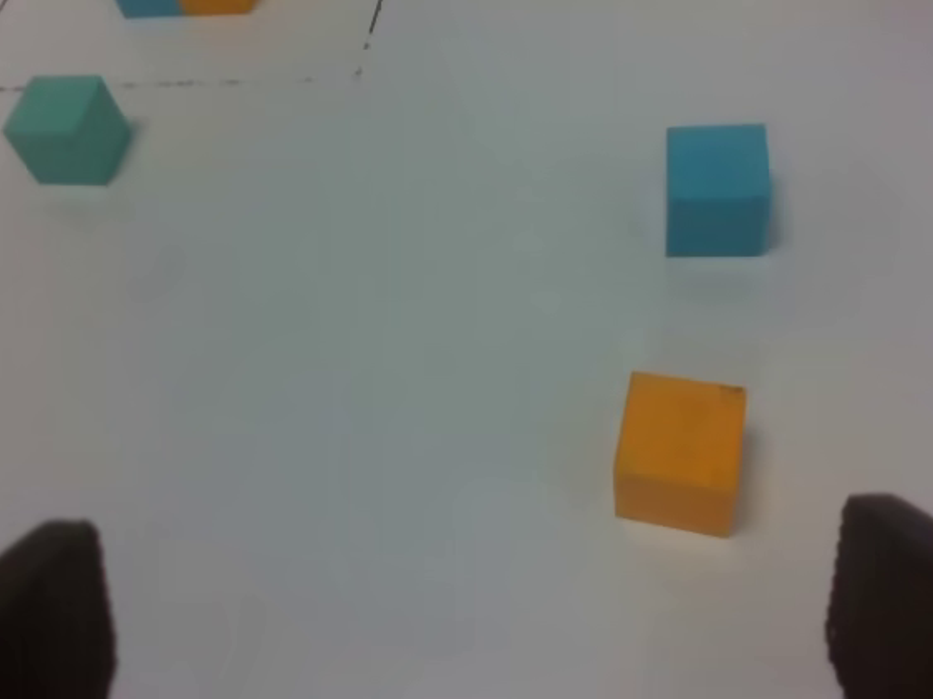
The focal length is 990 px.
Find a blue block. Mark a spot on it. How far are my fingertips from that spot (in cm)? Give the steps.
Where the fingertips would meet: pixel (459, 563), depth ≈ 12.0 cm
Blue block: pixel (718, 191), depth ≈ 40.6 cm
Forward = object depth - fingertip depth = 40.6 - 12.0 = 28.6 cm
Right of the fingertips ≈ 11.6 cm
Down from the fingertips ≈ -7.8 cm
Total distance = √(forward² + right² + down²) = √(28.6² + 11.6² + (-7.8)²) = 31.8 cm
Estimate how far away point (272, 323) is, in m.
0.459
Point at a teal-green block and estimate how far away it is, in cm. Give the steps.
Pixel: (68, 130)
Edge pixels: (4, 130), (131, 130)
Apparent span = 131 - 4 = 127 px
Real span ≈ 6.6 cm
Depth = focal length × real span / apparent span = 990 × 6.6 / 127 = 51.4 cm
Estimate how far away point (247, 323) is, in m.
0.461
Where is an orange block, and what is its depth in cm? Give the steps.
Pixel: (681, 453)
Edge pixels: (670, 527), (690, 381)
Apparent span = √((690 - 670)² + (527 - 381)²) = 147 px
Real span ≈ 5.3 cm
Depth = focal length × real span / apparent span = 990 × 5.3 / 147 = 35.7 cm
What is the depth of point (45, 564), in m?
0.103
